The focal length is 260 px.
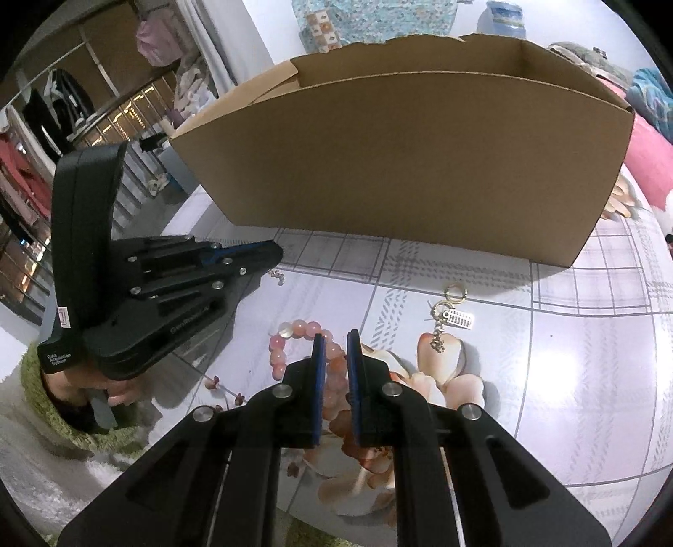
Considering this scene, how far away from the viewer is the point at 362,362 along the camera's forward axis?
9.4 cm

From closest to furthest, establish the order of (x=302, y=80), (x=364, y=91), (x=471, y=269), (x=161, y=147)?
(x=364, y=91) → (x=471, y=269) → (x=302, y=80) → (x=161, y=147)

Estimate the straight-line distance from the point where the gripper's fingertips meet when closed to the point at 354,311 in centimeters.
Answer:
2.7

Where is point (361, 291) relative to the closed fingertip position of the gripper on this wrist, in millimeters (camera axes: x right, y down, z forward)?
(15, -27, 26)

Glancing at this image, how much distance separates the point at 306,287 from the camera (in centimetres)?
17.0

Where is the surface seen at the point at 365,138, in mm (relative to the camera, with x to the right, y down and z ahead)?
(14, -63, 105)

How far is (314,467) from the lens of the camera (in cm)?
10.5

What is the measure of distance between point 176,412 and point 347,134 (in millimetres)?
219

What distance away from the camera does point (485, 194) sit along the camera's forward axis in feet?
0.34

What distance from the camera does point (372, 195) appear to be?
13.9cm

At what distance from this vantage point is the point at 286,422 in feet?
0.22

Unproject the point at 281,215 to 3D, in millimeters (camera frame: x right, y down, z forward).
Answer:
(-41, -48, 194)

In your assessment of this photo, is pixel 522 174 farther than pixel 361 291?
No

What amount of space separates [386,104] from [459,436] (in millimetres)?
119

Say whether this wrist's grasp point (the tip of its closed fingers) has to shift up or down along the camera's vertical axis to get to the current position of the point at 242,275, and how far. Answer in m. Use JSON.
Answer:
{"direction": "up", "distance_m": 0.037}

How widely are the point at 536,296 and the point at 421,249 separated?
0.08m

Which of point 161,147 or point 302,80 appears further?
point 161,147

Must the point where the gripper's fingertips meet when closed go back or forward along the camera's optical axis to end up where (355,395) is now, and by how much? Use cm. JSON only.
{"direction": "back", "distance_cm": 5.1}

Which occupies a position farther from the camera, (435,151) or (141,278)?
(141,278)

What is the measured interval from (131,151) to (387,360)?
269.0cm

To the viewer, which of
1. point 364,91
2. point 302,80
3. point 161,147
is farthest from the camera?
point 161,147

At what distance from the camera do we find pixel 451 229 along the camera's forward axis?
0.14m

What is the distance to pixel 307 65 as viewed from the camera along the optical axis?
0.24 metres

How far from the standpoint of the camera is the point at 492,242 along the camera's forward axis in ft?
0.42

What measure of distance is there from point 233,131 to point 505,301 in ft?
0.61

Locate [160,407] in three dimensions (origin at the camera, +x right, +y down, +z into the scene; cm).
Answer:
(-14.4, 10.9, 15.6)

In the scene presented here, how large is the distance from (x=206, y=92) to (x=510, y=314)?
6.519ft
